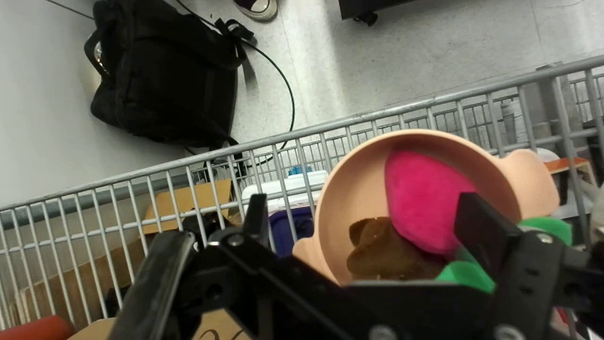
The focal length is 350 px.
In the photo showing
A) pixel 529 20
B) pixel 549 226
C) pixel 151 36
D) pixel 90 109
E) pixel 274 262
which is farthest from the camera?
pixel 529 20

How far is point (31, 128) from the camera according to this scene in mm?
598

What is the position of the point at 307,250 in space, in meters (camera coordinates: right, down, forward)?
(0.004, 0.050, 0.217)

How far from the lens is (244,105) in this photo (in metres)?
1.024

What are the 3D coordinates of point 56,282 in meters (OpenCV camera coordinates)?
(-0.366, 0.169, 0.519)

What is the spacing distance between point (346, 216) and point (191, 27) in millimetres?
665

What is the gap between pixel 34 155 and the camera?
0.588 m

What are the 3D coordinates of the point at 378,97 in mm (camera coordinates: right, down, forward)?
(206, -194, 927)

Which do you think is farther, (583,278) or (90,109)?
(90,109)

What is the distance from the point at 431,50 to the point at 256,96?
48.9 centimetres

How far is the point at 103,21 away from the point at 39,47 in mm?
126

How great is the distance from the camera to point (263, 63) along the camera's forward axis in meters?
0.997

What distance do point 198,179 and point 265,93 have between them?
0.310m

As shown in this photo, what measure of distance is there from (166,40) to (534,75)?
64.8cm

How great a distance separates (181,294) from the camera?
9.9 centimetres

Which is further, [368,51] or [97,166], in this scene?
[368,51]

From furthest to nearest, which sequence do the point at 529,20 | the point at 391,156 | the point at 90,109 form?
the point at 529,20 → the point at 90,109 → the point at 391,156

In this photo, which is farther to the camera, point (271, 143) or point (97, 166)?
point (97, 166)

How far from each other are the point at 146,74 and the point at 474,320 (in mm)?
710

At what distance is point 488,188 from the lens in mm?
200

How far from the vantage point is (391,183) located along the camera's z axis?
0.212 metres

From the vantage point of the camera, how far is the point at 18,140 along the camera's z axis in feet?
1.870

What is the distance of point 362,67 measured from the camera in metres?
0.931
